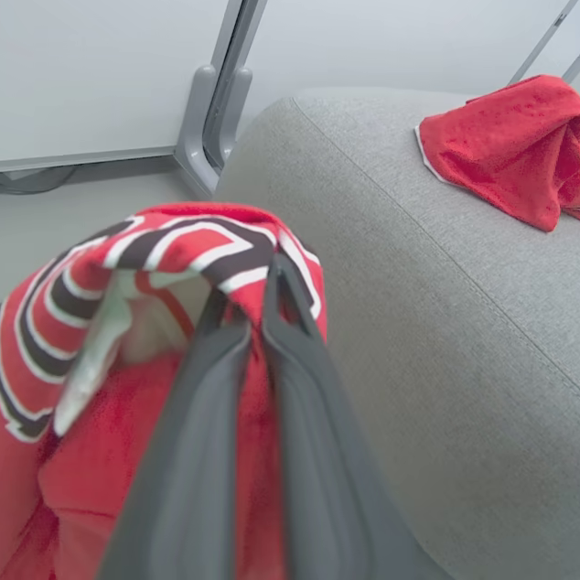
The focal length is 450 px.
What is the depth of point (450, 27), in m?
1.023
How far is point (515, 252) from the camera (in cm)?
38.4
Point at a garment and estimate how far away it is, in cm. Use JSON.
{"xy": [510, 148], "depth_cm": 39.7}
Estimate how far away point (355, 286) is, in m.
0.428
